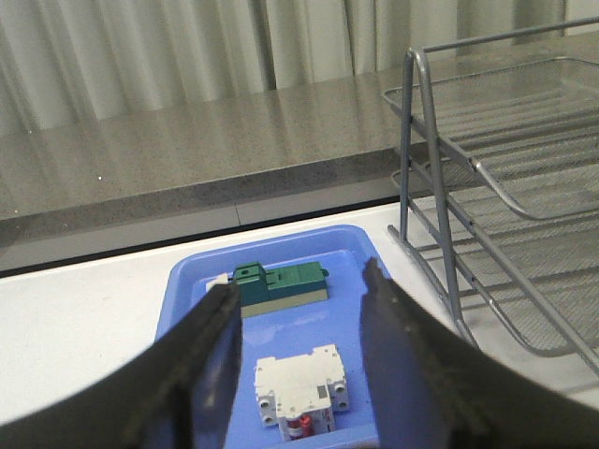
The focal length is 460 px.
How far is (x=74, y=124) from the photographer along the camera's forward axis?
1.18m

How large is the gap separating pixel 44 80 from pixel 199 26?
1.339ft

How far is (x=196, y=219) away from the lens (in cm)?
71.1

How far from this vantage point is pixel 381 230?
66.3cm

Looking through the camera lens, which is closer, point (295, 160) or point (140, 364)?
point (140, 364)

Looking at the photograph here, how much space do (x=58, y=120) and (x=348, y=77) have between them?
0.75m

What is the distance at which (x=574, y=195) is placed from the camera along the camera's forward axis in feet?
1.16

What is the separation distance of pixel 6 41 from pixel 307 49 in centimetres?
70.5

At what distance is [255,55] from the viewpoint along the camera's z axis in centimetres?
113.7

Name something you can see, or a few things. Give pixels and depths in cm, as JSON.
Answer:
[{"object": "rack", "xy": [487, 179], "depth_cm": 35.0}]

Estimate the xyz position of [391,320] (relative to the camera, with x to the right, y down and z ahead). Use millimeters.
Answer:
(20, 25, 99)

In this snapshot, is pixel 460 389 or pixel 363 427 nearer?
pixel 460 389

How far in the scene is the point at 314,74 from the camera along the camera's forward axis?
3.816 feet

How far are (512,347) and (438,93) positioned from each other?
1.112ft

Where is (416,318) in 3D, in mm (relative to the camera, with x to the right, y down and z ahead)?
(24, 24, 95)

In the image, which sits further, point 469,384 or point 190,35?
point 190,35

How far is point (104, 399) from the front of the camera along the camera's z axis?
6.8 cm

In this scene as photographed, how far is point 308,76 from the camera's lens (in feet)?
3.88
